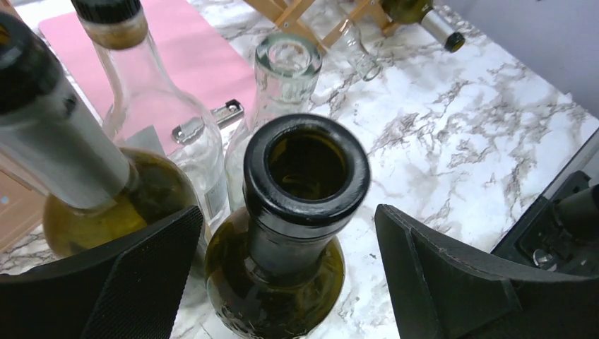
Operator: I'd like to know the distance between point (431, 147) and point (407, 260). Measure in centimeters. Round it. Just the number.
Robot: 39
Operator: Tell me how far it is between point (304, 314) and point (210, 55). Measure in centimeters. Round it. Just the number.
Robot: 44
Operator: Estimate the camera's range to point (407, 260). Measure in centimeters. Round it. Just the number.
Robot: 11
